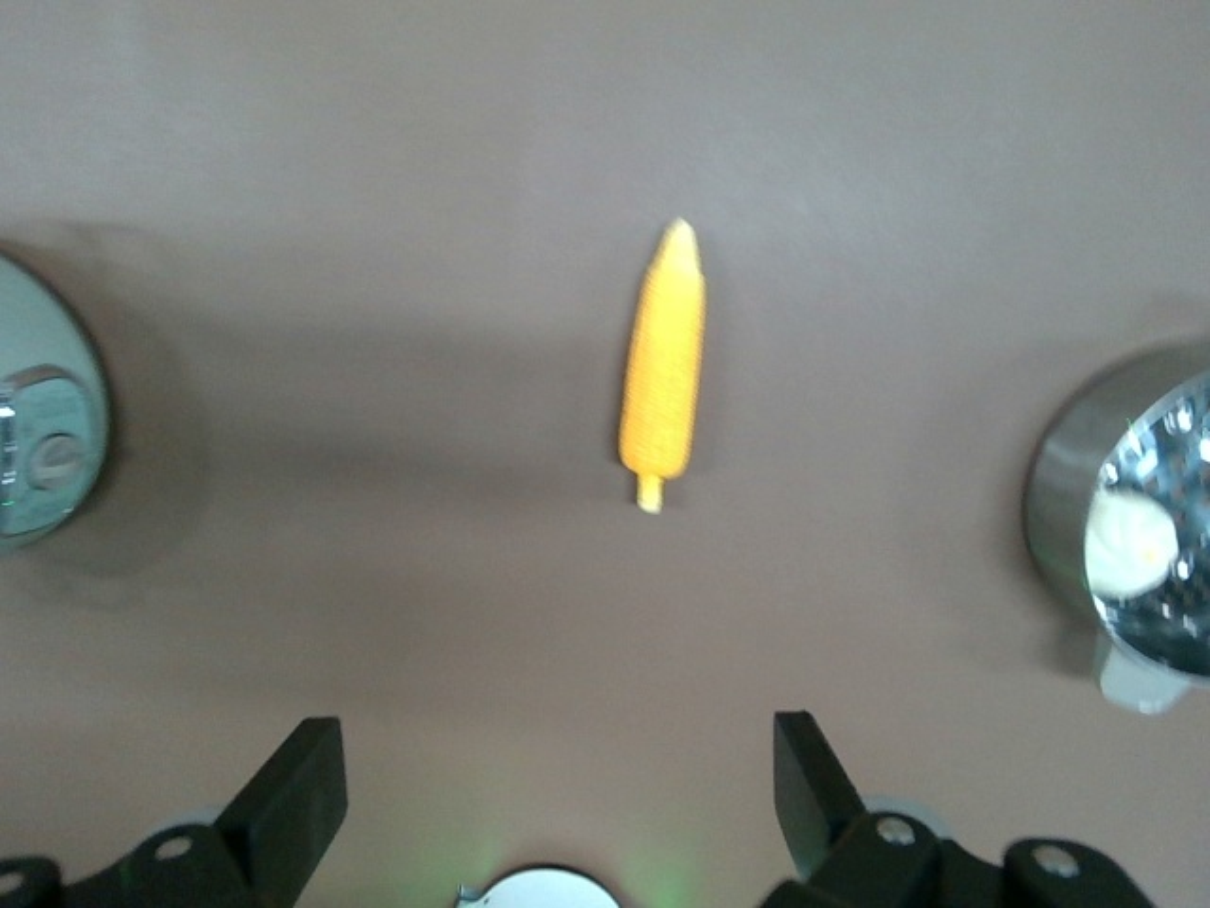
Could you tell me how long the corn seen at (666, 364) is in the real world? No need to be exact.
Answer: 0.21 metres
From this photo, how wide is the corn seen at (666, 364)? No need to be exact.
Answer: 0.05 metres
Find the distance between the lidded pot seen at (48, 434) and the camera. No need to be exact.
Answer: 0.50 metres
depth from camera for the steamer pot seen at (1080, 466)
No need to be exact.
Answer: 0.51 metres
